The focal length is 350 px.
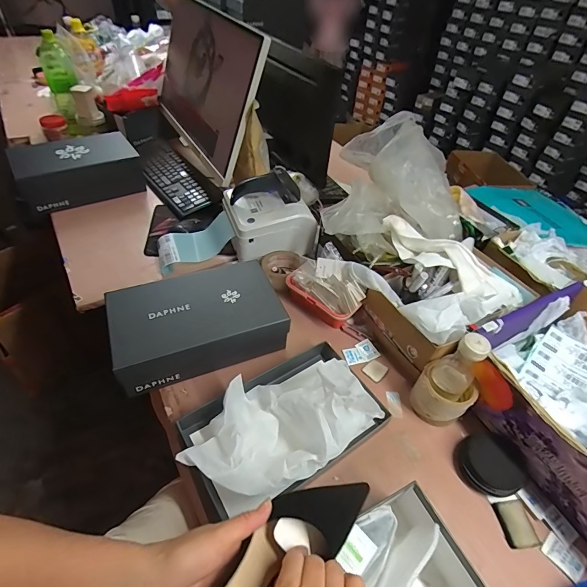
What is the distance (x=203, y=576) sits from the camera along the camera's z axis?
31.0 cm

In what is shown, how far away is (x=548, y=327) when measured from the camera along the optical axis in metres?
0.70

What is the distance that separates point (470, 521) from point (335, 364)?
0.30 meters

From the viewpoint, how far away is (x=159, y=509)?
537 millimetres

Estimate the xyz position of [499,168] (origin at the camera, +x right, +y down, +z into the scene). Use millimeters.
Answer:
(1223, -744, 2105)

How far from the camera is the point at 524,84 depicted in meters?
2.25

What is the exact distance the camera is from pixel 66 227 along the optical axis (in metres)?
0.87

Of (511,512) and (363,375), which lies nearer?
(511,512)

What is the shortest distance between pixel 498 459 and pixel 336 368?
0.29 m

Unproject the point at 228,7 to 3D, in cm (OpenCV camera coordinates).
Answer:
(-28.1, -124.0, 153.4)

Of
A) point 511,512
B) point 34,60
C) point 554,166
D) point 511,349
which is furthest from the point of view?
point 554,166

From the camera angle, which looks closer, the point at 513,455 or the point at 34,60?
the point at 513,455

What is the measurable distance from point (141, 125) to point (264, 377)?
0.98 meters

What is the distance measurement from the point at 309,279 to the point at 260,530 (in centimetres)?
46.9

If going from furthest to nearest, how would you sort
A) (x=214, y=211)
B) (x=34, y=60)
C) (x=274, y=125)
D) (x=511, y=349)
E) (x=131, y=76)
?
(x=34, y=60)
(x=131, y=76)
(x=274, y=125)
(x=214, y=211)
(x=511, y=349)

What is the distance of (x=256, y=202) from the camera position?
0.85 meters

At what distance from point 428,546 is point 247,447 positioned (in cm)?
26.6

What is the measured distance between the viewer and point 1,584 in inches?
10.95

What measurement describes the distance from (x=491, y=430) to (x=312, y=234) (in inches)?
21.48

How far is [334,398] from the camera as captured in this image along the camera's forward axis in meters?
0.50

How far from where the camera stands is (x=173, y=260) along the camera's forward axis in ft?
2.71

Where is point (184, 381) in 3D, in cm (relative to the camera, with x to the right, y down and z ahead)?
(-19.8, 16.0, 64.1)

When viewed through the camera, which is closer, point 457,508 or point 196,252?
point 457,508
